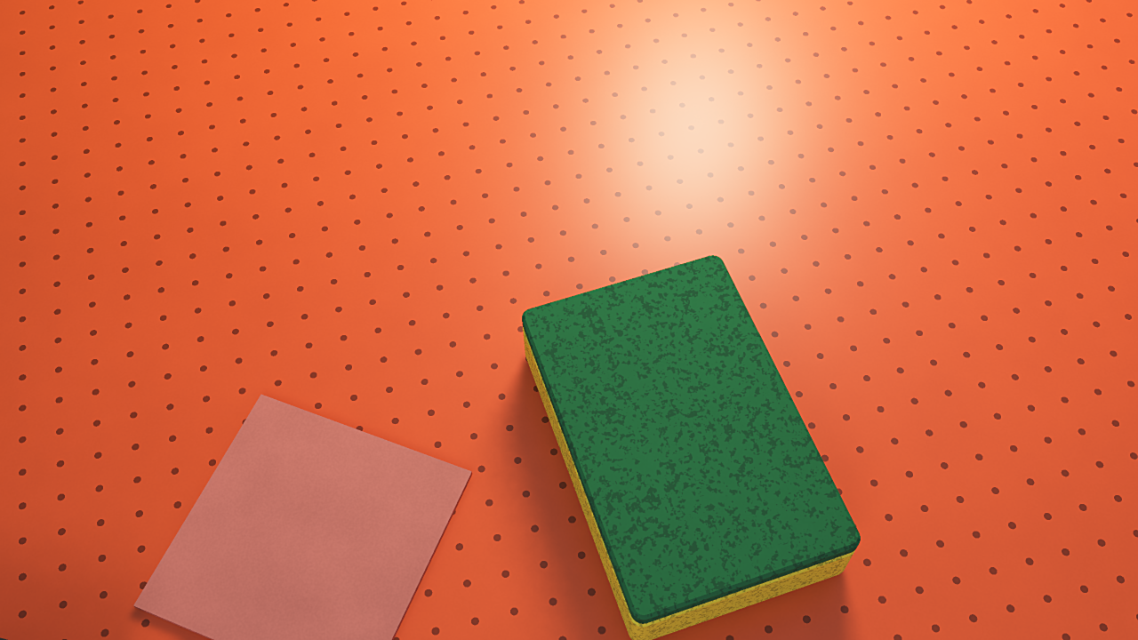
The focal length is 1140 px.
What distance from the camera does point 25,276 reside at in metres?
0.420

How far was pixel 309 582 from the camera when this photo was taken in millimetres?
355

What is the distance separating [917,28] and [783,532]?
0.815 ft

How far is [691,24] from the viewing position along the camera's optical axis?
0.483m

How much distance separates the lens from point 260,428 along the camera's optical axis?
0.384 meters

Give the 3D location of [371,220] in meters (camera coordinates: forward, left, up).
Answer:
(0.431, 0.075, 0.038)

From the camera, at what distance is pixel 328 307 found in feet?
1.348

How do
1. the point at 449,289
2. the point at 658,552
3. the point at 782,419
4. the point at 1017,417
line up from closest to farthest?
the point at 658,552 < the point at 782,419 < the point at 1017,417 < the point at 449,289

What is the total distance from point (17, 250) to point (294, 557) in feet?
0.557

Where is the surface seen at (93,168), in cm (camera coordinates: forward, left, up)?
(44.6, 18.6, 5.9)

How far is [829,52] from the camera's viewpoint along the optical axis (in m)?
0.473

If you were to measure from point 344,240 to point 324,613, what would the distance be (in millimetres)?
142

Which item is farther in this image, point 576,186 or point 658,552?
point 576,186

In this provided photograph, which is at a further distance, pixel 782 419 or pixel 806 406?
pixel 806 406

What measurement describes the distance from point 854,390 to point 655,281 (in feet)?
0.257

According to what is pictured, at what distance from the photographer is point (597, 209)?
17.02 inches

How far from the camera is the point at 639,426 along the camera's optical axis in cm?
35.5
